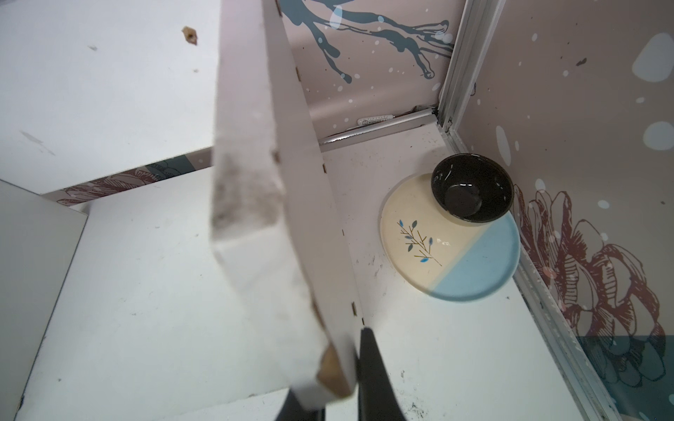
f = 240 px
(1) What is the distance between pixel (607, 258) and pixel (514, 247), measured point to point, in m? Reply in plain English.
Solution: Measured point to point, pixel (607, 258) and pixel (514, 247) are 0.095 m apart.
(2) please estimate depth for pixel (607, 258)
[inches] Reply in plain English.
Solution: Pixel (607, 258) appears at a camera distance of 11.1 in.
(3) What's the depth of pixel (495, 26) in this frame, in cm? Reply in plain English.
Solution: The estimated depth of pixel (495, 26) from the camera is 36.4 cm.
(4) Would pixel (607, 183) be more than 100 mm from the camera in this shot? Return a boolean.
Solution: true
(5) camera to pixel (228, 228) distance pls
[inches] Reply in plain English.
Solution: The camera sees pixel (228, 228) at a depth of 1.9 in.
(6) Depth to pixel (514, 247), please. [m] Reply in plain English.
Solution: From the viewpoint of this photo, pixel (514, 247) is 0.360 m away.
